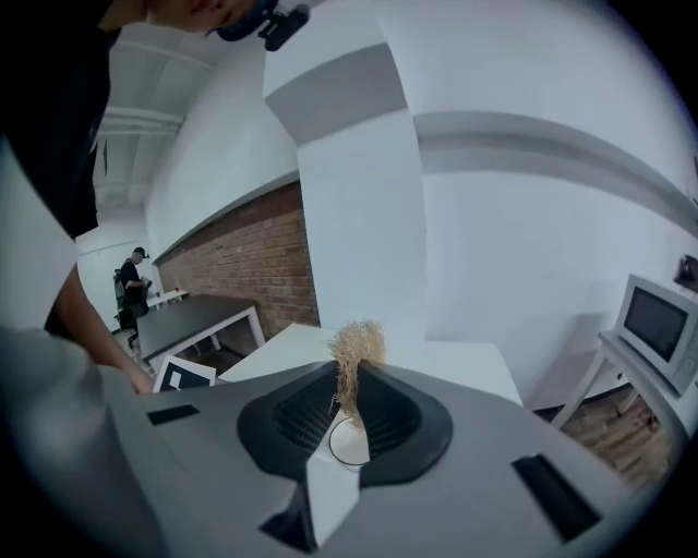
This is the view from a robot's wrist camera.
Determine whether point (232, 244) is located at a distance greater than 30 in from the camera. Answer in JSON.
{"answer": true}
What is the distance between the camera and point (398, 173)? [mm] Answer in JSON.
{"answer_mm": 398}
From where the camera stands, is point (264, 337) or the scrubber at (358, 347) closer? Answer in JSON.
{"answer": "scrubber at (358, 347)"}
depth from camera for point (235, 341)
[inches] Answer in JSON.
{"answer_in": 50.4}
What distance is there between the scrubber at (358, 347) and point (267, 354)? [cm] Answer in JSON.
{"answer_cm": 53.5}
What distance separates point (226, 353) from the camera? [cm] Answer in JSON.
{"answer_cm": 138.0}
